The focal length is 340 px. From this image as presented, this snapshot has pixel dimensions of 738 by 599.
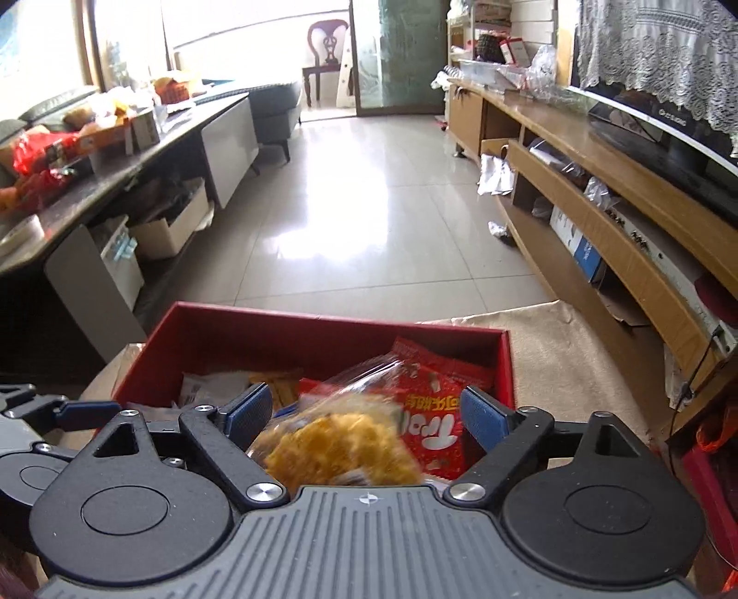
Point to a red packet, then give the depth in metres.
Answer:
(433,414), 0.206 metres

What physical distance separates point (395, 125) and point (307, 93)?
134.8cm

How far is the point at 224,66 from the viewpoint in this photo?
254.7cm

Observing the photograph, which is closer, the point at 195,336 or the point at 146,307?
the point at 195,336

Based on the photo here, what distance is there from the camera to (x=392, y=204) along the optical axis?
1.109 metres

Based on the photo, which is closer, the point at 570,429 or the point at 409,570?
the point at 409,570

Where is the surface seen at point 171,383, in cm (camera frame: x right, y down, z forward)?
(-17.4, 6.4, 26.4)

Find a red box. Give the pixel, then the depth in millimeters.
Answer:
(322, 322), 248 millimeters

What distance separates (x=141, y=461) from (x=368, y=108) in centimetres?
262.7

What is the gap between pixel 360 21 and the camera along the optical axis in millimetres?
1775

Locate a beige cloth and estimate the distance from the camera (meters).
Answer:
[553, 350], 0.289 meters

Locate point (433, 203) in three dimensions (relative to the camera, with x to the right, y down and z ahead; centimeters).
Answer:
(22.0, -36.1, 110.9)

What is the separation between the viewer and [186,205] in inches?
30.06

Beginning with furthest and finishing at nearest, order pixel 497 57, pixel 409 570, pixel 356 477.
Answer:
pixel 497 57
pixel 356 477
pixel 409 570

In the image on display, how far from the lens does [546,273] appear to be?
0.619 meters

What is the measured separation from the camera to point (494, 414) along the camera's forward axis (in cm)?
9.7

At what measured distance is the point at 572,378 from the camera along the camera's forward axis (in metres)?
0.265

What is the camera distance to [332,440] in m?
0.147

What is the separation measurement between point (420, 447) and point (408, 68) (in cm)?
271.3

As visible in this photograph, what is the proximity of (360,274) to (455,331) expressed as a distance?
2.061ft
